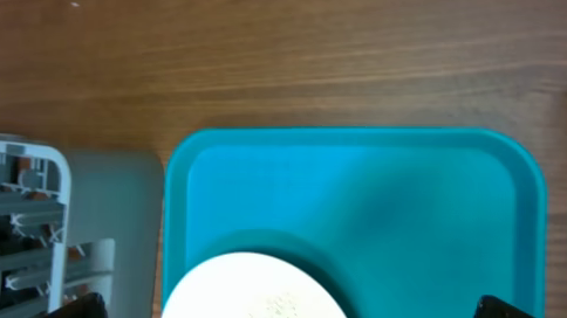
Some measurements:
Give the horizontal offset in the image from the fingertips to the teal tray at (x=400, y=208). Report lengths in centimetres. 8.7 cm to the right to line up with the teal tray at (x=400, y=208).
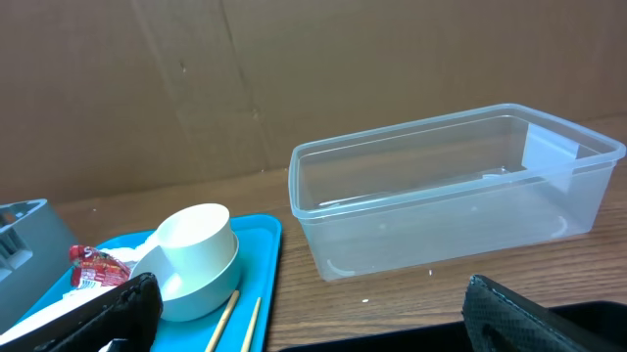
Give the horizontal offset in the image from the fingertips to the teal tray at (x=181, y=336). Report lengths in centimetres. 13.0 cm to the left to line up with the teal tray at (x=181, y=336).
